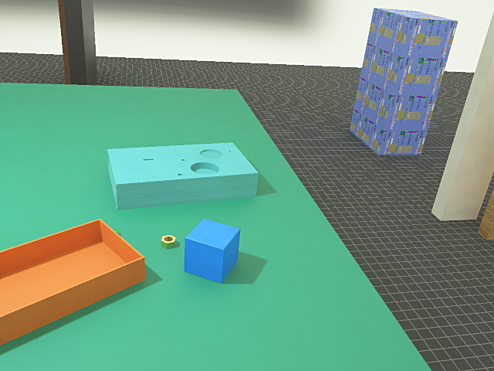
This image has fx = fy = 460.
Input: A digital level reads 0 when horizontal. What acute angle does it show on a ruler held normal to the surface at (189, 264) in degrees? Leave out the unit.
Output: 0
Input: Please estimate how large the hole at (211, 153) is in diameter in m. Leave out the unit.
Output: 0.04
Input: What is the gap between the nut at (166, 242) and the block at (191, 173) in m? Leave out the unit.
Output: 0.09
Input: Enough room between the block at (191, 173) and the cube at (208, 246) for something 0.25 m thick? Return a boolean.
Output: false
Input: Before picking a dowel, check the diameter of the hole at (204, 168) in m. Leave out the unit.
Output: 0.04
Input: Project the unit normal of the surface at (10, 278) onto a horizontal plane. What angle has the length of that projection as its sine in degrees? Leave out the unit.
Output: 0
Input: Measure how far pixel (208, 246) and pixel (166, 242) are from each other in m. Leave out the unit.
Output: 0.08
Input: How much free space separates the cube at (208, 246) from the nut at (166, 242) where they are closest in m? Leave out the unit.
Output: 0.03
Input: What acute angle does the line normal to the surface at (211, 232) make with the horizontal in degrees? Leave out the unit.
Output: 90
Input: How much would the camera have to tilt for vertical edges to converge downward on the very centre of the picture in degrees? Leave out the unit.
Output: 63
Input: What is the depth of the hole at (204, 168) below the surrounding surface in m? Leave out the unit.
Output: 0.01
